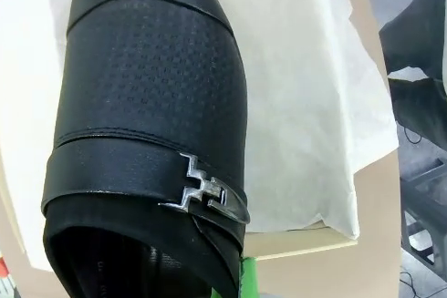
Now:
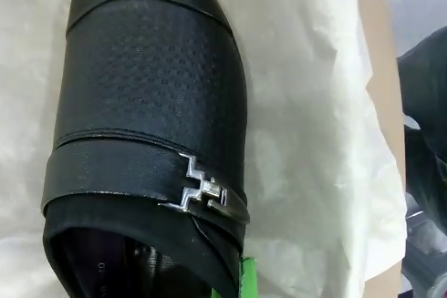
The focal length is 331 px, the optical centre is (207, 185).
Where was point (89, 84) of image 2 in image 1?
moved
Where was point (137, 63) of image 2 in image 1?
moved
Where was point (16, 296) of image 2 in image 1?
hidden
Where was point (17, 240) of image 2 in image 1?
hidden
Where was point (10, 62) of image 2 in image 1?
hidden
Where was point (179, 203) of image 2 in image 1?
moved
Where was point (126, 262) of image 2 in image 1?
moved
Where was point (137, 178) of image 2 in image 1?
moved
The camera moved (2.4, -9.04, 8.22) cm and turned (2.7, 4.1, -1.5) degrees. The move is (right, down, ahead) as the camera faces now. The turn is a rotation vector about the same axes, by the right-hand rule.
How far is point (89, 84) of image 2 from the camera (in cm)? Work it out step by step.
Match in image 1: it moved, so can't triangulate
Estimated depth ≈ 12.5 cm
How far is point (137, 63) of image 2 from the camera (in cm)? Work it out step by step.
Match in image 1: it moved, so can't triangulate
Estimated depth ≈ 12.6 cm
